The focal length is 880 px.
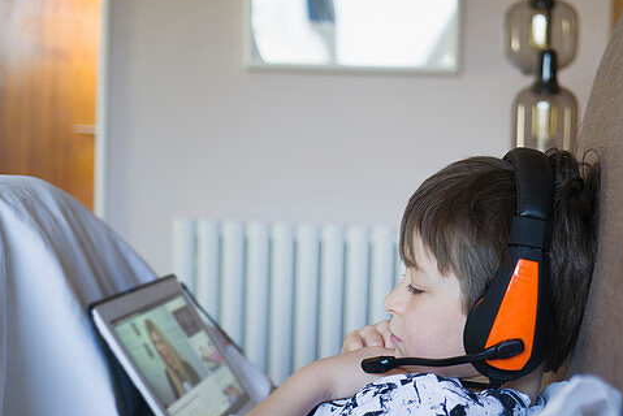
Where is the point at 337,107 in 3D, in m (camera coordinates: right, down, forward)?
(0.08, -0.29, 2.58)

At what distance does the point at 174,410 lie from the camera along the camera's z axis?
1085 mm

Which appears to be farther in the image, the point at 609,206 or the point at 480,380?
the point at 480,380

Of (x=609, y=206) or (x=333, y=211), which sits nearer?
(x=609, y=206)

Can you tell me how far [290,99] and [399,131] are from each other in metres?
0.33

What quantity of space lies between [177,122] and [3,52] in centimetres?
120

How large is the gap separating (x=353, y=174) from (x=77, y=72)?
150cm

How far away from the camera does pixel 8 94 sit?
3561mm

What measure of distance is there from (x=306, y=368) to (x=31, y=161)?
2.87 metres

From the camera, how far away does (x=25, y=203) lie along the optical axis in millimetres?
1056

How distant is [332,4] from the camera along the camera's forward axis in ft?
8.34

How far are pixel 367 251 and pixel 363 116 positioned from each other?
1.32ft

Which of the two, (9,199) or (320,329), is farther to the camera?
(320,329)

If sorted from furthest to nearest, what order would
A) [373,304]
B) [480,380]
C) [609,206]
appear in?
[373,304], [480,380], [609,206]

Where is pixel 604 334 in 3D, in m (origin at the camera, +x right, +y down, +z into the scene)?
(0.24, 0.11, 0.71)

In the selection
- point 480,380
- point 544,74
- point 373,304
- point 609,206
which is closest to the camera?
point 609,206

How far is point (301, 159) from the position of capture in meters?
2.61

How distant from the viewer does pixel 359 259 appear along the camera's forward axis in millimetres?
2438

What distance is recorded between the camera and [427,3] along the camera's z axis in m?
2.49

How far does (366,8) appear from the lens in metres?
2.53

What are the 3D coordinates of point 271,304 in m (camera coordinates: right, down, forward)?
(-0.11, 0.28, 2.53)

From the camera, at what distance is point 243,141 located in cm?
264

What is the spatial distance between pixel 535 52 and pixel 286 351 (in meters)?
1.12
